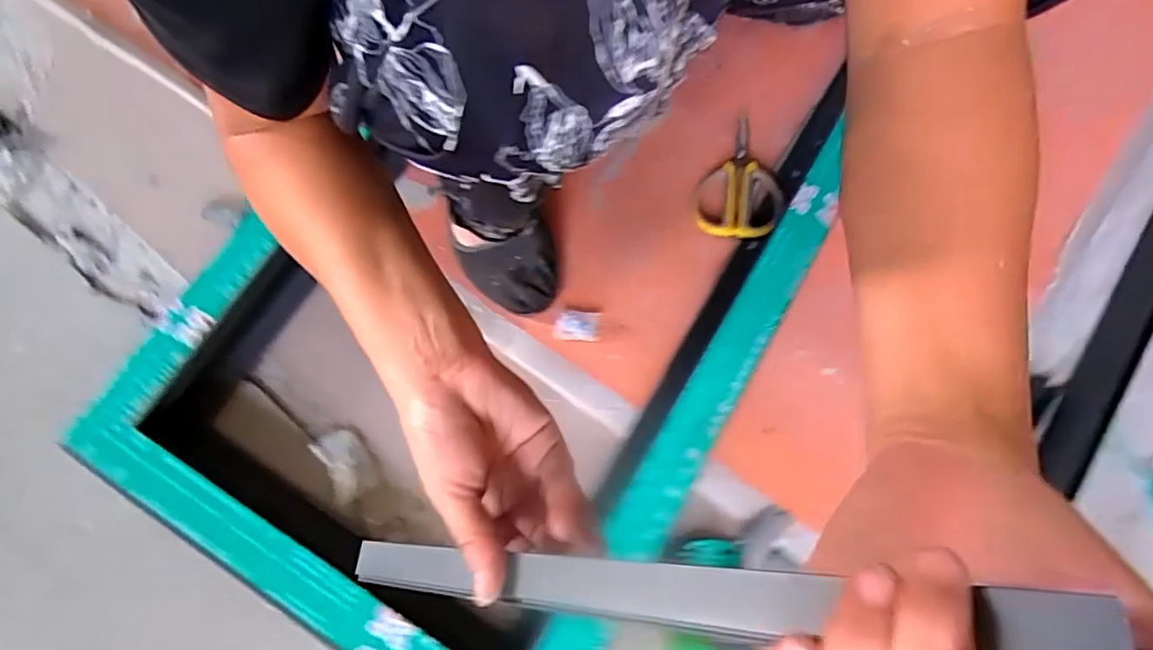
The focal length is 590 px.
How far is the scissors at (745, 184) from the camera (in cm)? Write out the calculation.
Edges: (744, 115), (744, 240)
Actual size parallel to the image plane ~ 13.2 cm
Apparent size = 240 - 115 = 125 px
Depth = focal length * actual size / apparent size = 590 * 13.2 / 125 = 62.3 cm
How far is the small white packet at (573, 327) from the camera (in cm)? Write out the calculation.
Edges: (553, 325), (599, 325)
Actual size parallel to the image plane ~ 4.5 cm
Apparent size = 599 - 553 = 46 px
Depth = focal length * actual size / apparent size = 590 * 4.5 / 46 = 57.7 cm
